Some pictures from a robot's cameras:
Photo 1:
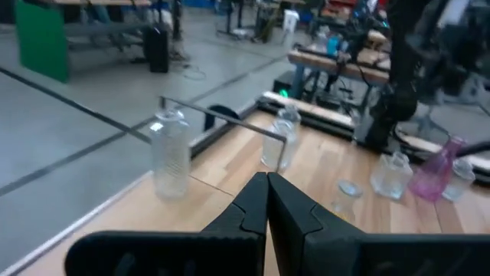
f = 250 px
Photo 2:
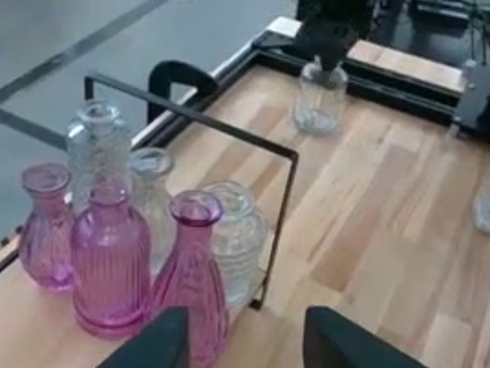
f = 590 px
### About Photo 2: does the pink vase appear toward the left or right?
Left.

